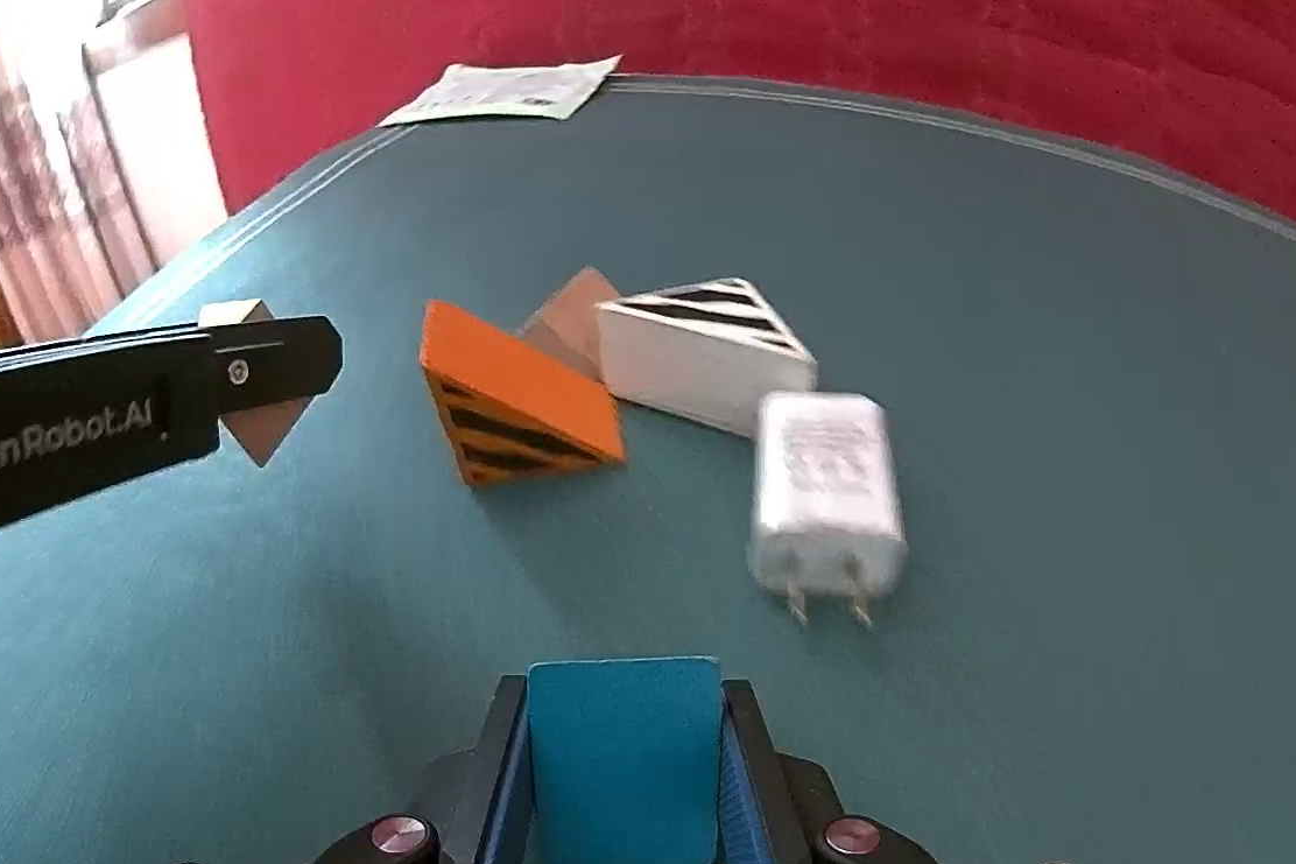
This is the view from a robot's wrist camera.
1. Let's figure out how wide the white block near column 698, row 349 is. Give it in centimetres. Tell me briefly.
Roughly 3.8 centimetres.
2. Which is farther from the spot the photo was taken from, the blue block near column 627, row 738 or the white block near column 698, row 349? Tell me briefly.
It's the white block.
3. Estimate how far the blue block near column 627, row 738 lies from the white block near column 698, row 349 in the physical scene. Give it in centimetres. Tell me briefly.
Roughly 10.1 centimetres.
